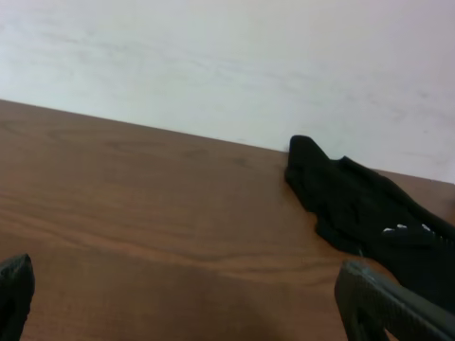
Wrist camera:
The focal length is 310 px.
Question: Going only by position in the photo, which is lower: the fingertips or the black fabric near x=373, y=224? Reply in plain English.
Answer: The fingertips are lower in the photo.

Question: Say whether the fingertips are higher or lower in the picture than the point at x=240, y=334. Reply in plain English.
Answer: In the picture, the fingertips appear higher than the point at x=240, y=334.

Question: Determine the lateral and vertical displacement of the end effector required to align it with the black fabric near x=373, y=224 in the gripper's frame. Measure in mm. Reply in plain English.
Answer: To line the gripper up with the black fabric near x=373, y=224 in its own frame, it should move 262 mm to the right and 175 mm down.

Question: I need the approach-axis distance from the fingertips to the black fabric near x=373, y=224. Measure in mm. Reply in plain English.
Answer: For the fingertips to be even with the black fabric near x=373, y=224, the arm must advance 286 mm.

